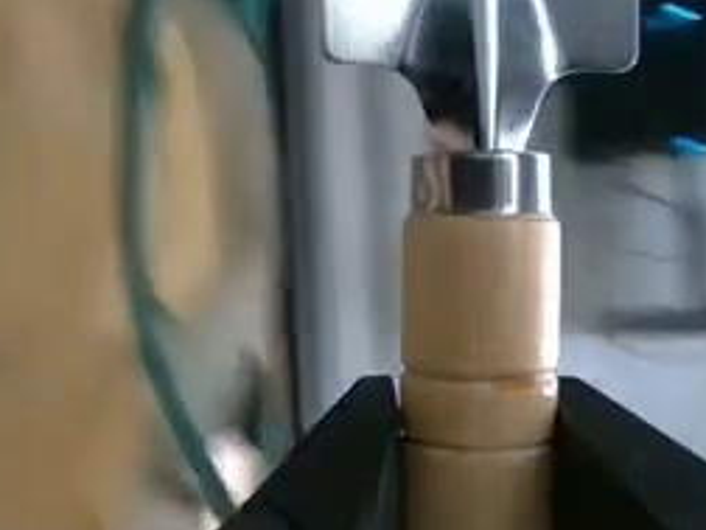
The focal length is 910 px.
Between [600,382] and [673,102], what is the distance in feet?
3.350

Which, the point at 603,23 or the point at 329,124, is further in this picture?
the point at 329,124

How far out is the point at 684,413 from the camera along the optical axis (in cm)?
367.5

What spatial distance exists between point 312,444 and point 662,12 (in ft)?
9.968

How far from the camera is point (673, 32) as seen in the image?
2.819 meters

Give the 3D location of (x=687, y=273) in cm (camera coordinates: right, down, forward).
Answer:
(122.4, 3.0, 325.1)

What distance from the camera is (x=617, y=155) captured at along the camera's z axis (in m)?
2.958

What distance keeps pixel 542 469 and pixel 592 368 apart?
10.530ft

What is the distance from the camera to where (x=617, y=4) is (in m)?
0.095

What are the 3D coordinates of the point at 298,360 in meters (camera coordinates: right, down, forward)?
(-0.025, 0.044, 0.421)

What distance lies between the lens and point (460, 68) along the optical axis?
0.306 ft

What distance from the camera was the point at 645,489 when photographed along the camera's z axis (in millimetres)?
74

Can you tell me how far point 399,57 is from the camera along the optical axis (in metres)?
0.095

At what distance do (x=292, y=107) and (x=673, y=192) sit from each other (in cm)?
304.9

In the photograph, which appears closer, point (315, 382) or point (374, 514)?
point (374, 514)

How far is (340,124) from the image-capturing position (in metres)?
0.445

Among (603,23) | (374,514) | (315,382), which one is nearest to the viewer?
(374,514)

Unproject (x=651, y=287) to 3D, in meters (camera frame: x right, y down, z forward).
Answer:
(1.104, 0.082, 3.296)

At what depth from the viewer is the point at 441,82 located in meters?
0.094

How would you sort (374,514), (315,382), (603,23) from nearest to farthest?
1. (374,514)
2. (603,23)
3. (315,382)

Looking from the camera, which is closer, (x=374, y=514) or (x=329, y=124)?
(x=374, y=514)

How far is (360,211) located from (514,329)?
36.4 cm

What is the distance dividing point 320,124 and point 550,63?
0.340m
